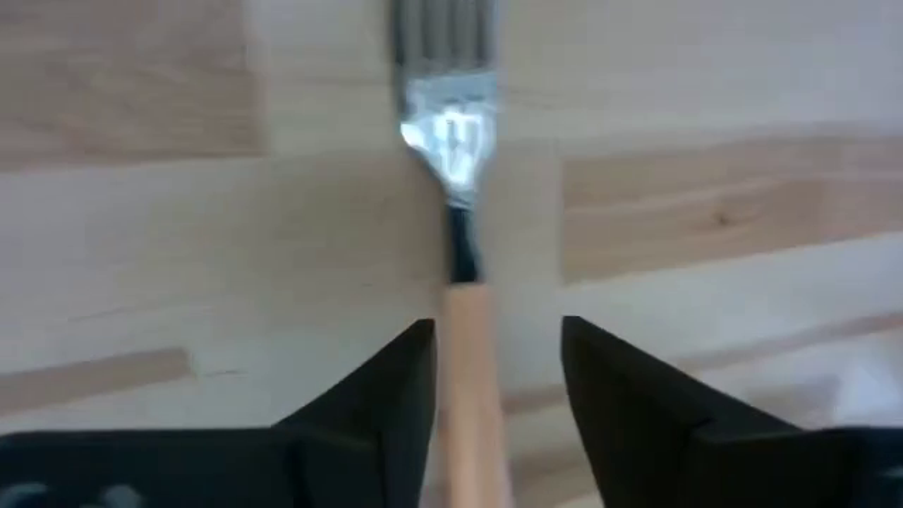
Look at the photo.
Input: The fork at [455, 212] — depth? In millimetres, please.
Output: 107 mm.
Input: Is the fork at [455, 212] leftward or rightward of the gripper?
Output: Left.
